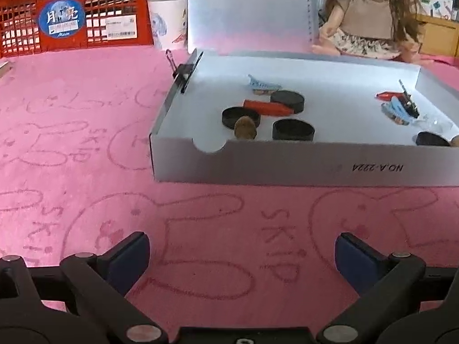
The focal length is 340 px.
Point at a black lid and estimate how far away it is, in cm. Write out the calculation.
Pixel: (287, 129)
Opposite edges: (272, 128), (314, 130)
Apparent size = √((314 - 272)² + (130 - 128)²) = 42 px
Real size ≈ 3.4 cm
Distance = focal length × real size / apparent size = 340 × 3.4 / 42 = 27.5 cm
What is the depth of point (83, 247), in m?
0.163
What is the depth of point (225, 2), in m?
0.512
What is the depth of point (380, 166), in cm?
20.8
